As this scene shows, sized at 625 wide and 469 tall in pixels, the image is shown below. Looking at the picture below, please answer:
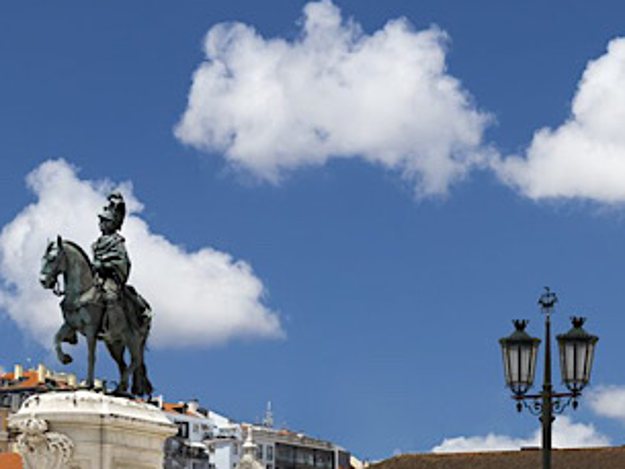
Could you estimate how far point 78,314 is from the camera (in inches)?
1854

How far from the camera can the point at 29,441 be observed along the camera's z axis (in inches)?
1837

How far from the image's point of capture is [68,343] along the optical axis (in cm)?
4749

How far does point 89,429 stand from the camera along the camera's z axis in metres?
46.4

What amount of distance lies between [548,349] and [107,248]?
16416 mm

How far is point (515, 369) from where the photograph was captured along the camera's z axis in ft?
104

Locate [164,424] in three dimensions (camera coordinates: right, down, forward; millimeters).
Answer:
(-2356, 3055, 47531)

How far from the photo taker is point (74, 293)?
47167mm

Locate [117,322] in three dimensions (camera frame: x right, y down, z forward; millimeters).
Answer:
(-3083, 1408, 47364)

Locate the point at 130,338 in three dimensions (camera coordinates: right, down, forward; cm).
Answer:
(-291, 168, 4765)

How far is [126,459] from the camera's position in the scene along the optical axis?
47.0 m

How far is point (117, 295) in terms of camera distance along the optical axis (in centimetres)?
4735

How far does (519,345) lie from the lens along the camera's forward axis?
3185 cm
